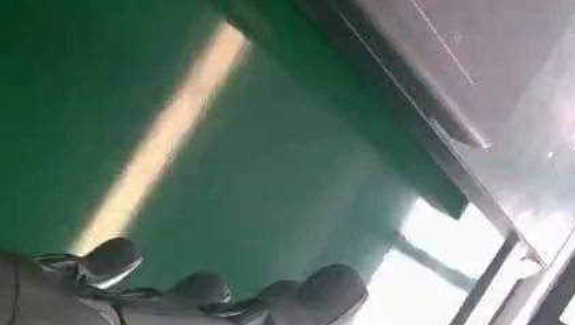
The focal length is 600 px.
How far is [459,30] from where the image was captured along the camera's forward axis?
34.3 centimetres

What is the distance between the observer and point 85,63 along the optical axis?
0.932ft

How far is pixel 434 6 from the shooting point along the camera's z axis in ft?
1.051

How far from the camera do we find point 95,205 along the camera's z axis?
31.9 centimetres

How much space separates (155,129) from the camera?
32.8 centimetres

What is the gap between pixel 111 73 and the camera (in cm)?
29.6

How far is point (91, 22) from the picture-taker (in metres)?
0.278

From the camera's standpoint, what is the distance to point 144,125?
322 millimetres
